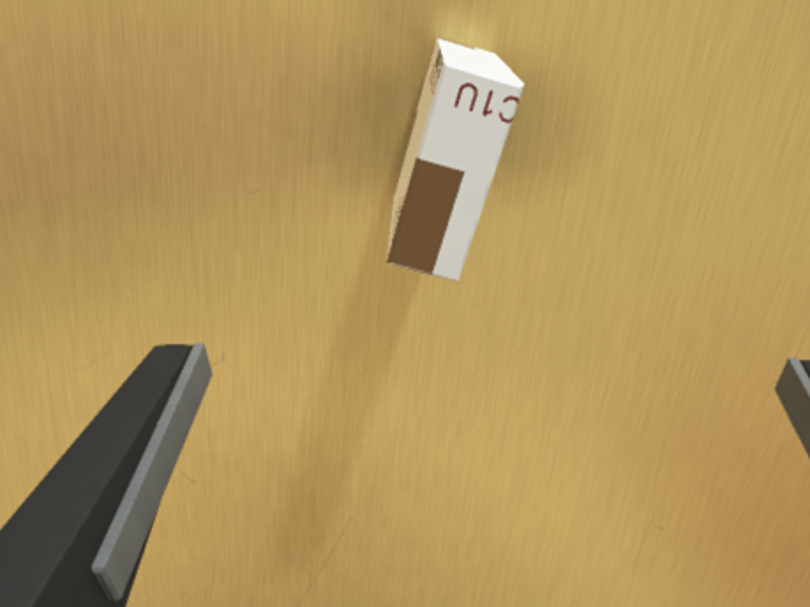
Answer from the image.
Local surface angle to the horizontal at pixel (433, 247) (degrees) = 0
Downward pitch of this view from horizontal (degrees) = 64
